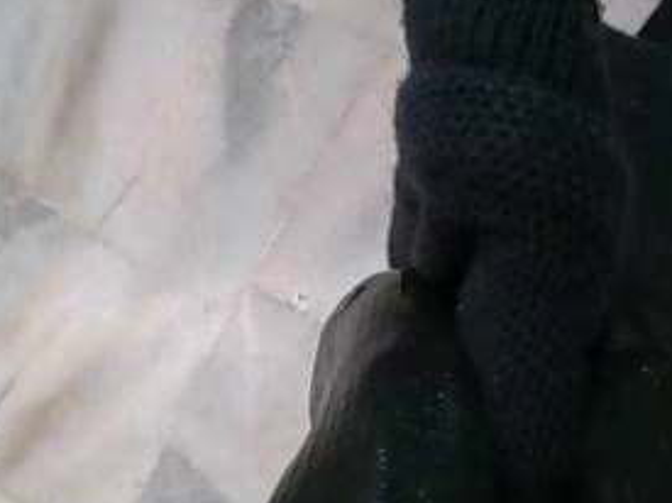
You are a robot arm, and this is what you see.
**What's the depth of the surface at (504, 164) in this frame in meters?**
~0.064 m

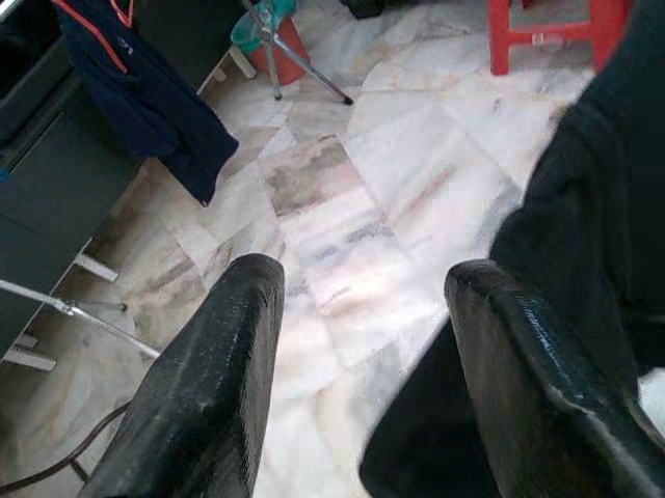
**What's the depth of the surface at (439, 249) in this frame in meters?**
~1.007 m

